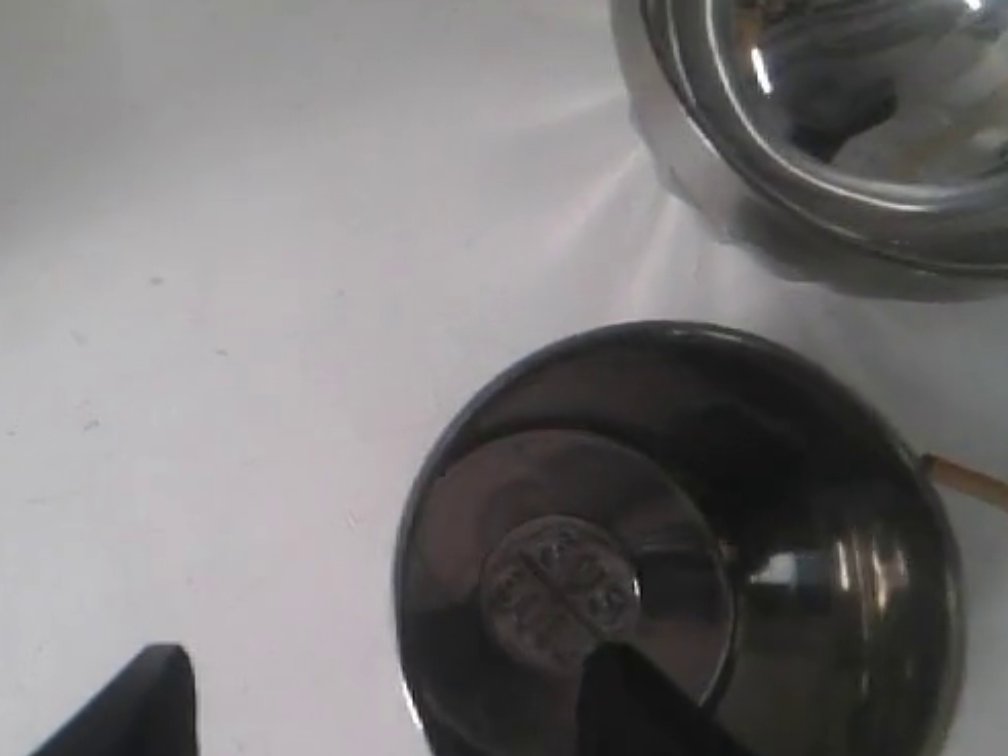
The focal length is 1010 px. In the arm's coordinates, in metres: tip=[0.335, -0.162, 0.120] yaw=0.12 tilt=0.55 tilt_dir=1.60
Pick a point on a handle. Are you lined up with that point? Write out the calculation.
Handle: pixel (957, 477)
Where the gripper would land: (356, 681)
Gap right in the picture ≈ 0.136 m
Gap up in the picture ≈ 0.046 m
Picture right, in the arm's axes = (cos(yaw), sin(yaw)) = (cos(0.12), sin(0.12)) = (0.993, 0.120)
Picture up, in the arm's axes = (-sin(yaw), cos(yaw)) = (-0.120, 0.993)
Move = gap right · picture right + gap up · picture up = 0.136 · (0.993, 0.120) + 0.046 · (-0.120, 0.993) = (0.130, 0.062) m
New position = tip + move = (0.335, -0.162) + (0.130, 0.062) = (0.465, -0.100) m
Distance to move = √(0.130² + 0.062²) = 0.144 m
Lined up (within 0.02 m)? 0.144 ≥ 0.02, so no
